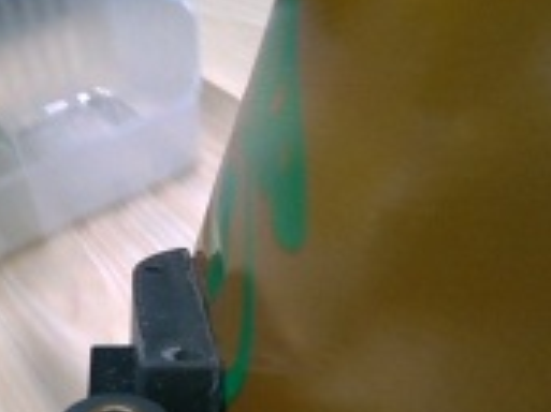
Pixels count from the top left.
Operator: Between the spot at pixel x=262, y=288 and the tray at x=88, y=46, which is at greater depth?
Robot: tray at x=88, y=46
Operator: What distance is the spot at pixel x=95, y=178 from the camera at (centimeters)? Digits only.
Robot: 36.6
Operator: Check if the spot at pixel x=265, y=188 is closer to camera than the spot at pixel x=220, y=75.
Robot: yes
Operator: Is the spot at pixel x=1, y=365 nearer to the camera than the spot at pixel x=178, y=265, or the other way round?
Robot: spot at pixel x=178, y=265
